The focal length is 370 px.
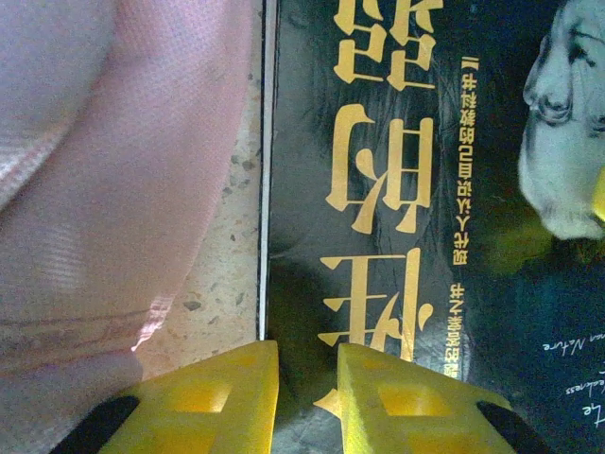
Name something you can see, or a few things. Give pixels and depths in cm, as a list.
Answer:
- book (378, 189): 9.3 cm
- backpack (95, 189): 6.7 cm

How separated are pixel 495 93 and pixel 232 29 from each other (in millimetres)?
71

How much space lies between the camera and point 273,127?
86mm

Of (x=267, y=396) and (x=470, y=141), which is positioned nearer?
(x=267, y=396)

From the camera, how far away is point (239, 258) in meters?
0.100

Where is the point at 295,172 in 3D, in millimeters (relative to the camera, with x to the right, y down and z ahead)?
(-2, -13, 87)

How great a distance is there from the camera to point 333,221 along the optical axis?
0.090 m

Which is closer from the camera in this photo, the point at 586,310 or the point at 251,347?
the point at 251,347

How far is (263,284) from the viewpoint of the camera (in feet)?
0.314

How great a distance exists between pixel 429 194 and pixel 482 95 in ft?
0.101

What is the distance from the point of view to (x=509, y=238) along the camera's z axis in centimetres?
10.6

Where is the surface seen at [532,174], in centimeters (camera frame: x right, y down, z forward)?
(6.6, -1.5, 10.5)

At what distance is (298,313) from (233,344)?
0.079 ft

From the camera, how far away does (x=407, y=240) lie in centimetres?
9.6

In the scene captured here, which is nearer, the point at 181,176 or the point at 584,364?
the point at 181,176

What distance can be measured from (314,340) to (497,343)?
5.9cm

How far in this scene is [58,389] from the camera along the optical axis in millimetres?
63

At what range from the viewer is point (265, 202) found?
0.311 feet
